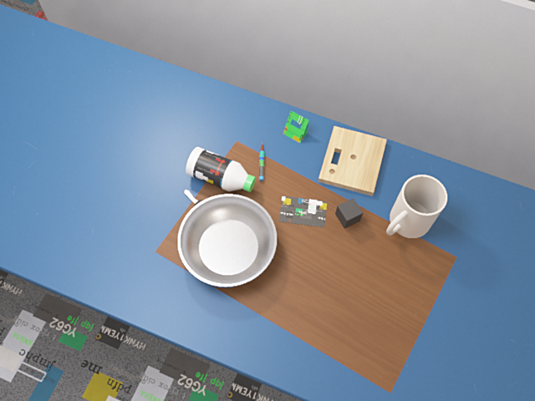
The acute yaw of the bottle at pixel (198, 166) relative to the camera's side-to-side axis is 24 deg.
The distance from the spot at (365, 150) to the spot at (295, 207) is 183 millimeters.
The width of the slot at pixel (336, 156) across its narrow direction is 14 millimeters.
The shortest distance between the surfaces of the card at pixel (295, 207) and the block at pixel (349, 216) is 17 millimeters.
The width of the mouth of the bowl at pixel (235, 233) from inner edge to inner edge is 167 millimeters.
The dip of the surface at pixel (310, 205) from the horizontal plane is 0 deg.
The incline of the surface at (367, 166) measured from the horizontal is 0 deg.
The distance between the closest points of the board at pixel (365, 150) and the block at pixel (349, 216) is 34 millimeters.
